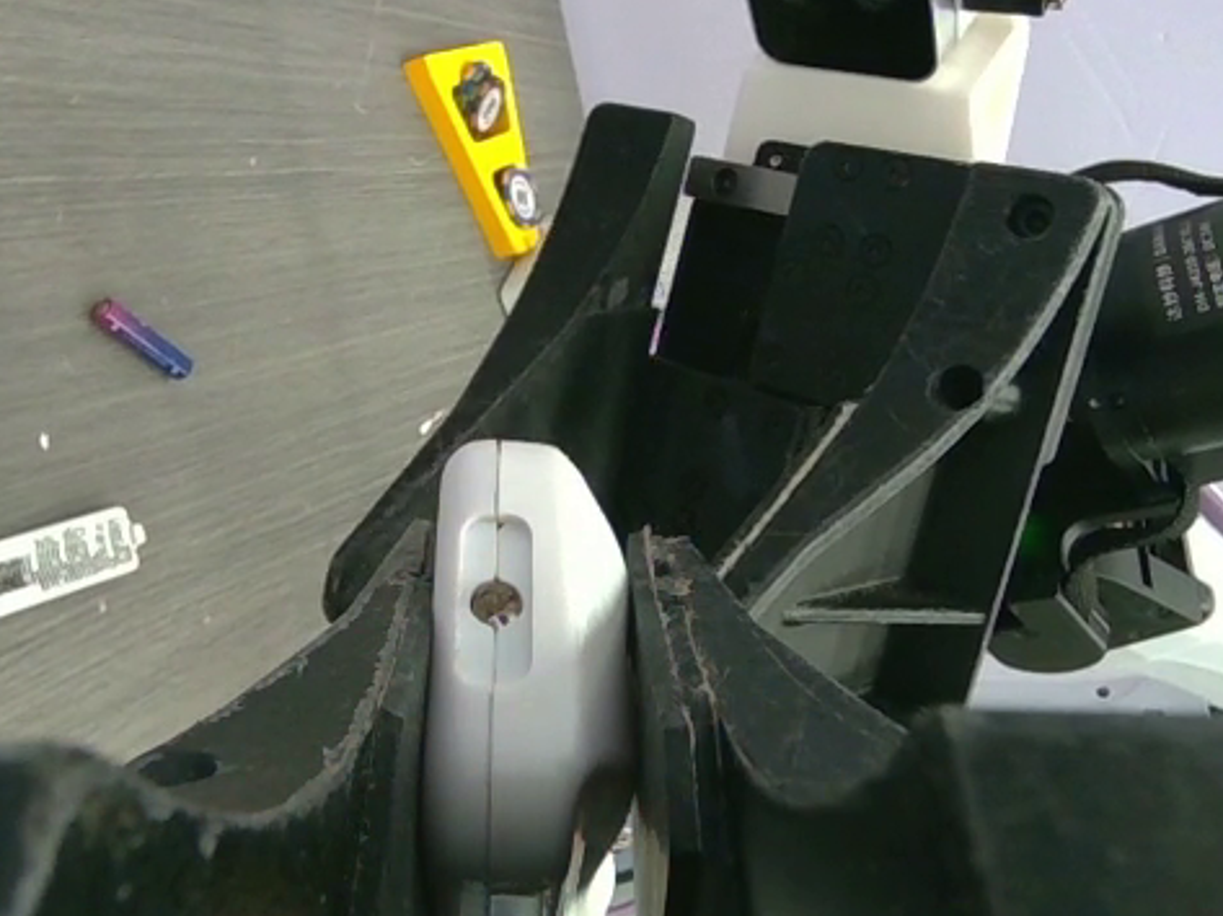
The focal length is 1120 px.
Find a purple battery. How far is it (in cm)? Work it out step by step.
Position in the image: (107, 314)
Opposite edges: (96, 305), (190, 374)
Size in the image = √((190 − 96)² + (374 − 305)²) = 117 px
Physical size ≈ 4.4 cm
Depth = focal length × physical size ÷ size in the image = 1120 × 4.4 ÷ 117 = 42.1 cm
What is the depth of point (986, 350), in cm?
17.8
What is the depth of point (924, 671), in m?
0.200
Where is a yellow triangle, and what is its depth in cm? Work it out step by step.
Position in the image: (458, 76)
Opposite edges: (452, 50), (504, 256)
Size in the image = √((504 − 452)² + (256 − 50)²) = 212 px
Physical size ≈ 12.3 cm
Depth = focal length × physical size ÷ size in the image = 1120 × 12.3 ÷ 212 = 65.0 cm
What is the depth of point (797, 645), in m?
0.178
